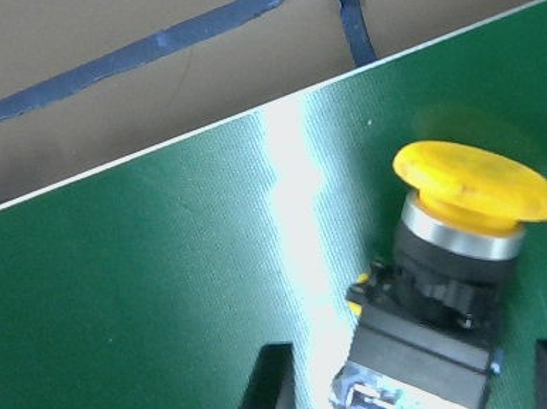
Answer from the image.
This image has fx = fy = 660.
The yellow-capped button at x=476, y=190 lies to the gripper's right.
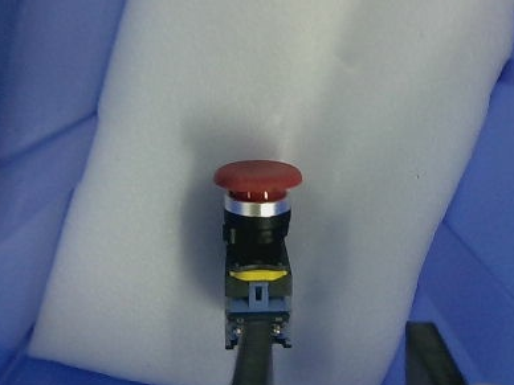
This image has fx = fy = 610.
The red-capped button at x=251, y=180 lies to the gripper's left.
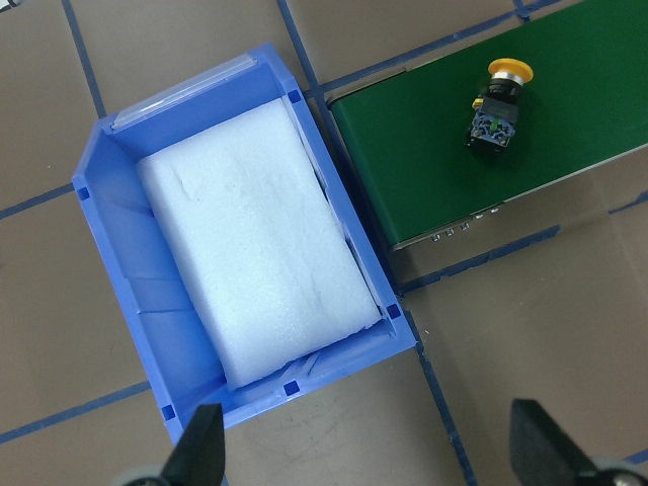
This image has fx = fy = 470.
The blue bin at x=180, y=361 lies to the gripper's left.
